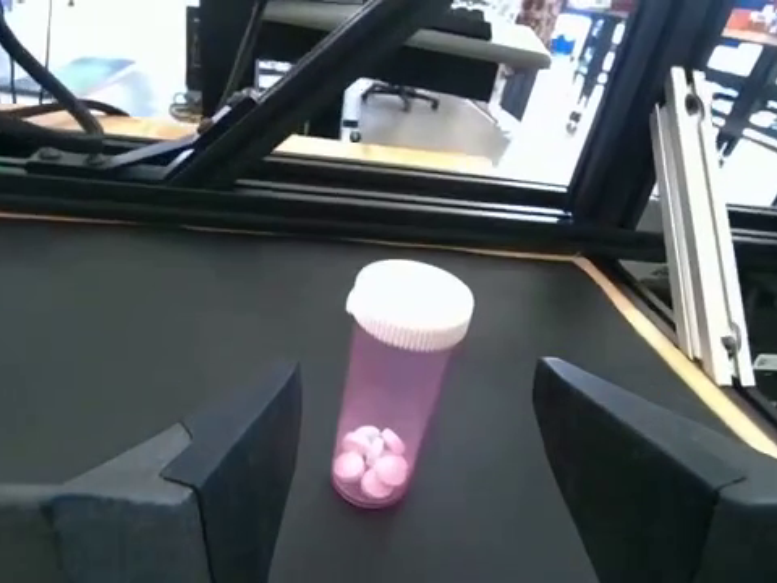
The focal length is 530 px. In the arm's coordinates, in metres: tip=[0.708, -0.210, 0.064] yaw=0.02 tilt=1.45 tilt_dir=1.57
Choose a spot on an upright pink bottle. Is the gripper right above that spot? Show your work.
Upright pink bottle: at (394, 389)
Going straight down, the gripper lands at: (414, 387)
Offset right in the picture ≈ -0.003 m
Offset up in the picture ≈ 0.007 m
Picture right, in the arm's axes = (cos(yaw), sin(yaw)) = (cos(0.02), sin(0.02)) = (1.000, 0.020)
Picture up, in the arm's axes = (-sin(yaw), cos(yaw)) = (-0.020, 1.000)
Move = offset right · picture right + offset up · picture up = -0.003 · (1.000, 0.020) + 0.007 · (-0.020, 1.000) = (-0.003, 0.007) m
New position = tip + move = (0.708, -0.210) + (-0.003, 0.007) = (0.705, -0.203) m
Distance to move = √((-0.003)² + 0.007²) = 0.008 m
Lined up (within 0.02 m)? 0.008 < 0.02, so yes
